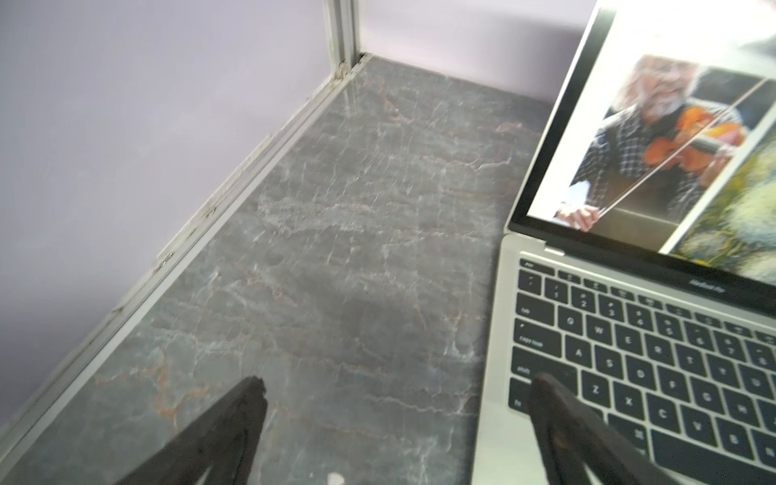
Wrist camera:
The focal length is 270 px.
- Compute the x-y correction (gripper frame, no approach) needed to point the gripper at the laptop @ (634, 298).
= 18.1 cm right; 4.1 cm down
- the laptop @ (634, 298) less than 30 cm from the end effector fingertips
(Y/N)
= Y
